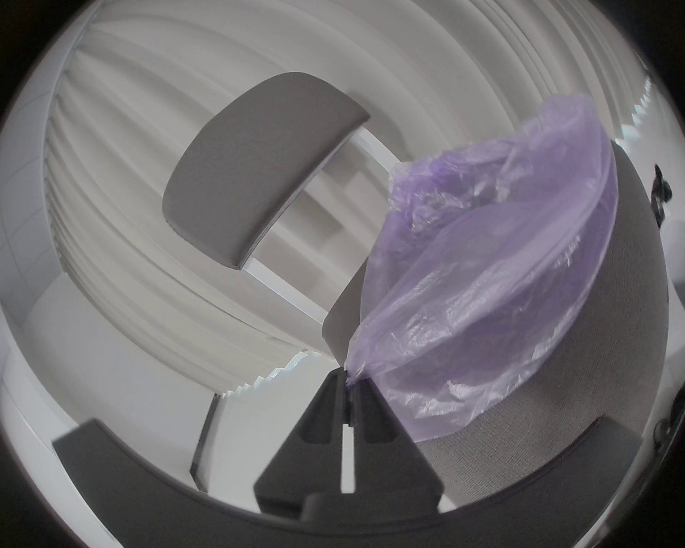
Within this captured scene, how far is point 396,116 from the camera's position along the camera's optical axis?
33.7cm

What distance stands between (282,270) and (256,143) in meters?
0.411

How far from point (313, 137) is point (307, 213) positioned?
0.252 m

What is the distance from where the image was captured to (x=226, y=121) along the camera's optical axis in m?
0.219

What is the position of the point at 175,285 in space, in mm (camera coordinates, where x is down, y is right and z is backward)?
(59, -889, -779)

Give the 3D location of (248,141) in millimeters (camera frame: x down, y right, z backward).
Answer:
(-214, -148, -235)

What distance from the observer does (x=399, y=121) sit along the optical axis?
34.5 cm

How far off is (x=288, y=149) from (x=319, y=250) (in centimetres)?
31.6

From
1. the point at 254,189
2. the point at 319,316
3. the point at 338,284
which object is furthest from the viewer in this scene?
the point at 338,284

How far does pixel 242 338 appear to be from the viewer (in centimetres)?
99.7

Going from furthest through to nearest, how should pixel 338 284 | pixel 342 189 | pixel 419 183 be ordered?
pixel 338 284
pixel 342 189
pixel 419 183

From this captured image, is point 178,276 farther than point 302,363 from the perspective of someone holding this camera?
No

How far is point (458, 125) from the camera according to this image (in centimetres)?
36.0

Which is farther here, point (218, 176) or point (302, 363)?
point (302, 363)

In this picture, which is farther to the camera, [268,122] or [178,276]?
[178,276]

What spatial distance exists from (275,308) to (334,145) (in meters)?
0.659

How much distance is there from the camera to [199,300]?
824 mm

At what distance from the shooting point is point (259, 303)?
2.431ft

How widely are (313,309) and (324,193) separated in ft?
1.024

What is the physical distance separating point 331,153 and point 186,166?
0.245m

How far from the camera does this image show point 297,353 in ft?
3.669

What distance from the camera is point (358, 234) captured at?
1.842ft

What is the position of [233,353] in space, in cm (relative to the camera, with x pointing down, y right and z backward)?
(53.4, -73.7, -109.6)
